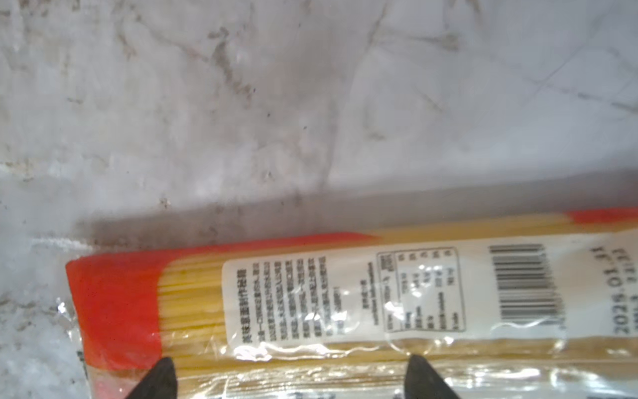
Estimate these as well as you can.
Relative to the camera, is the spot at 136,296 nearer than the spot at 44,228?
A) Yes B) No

A)

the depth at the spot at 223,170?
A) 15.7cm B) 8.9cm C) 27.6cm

A)

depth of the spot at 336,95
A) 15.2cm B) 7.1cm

A)

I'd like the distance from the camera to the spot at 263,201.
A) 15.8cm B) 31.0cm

A)

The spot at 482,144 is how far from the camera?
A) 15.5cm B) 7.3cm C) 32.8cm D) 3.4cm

A)

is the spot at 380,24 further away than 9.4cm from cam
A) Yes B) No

A)

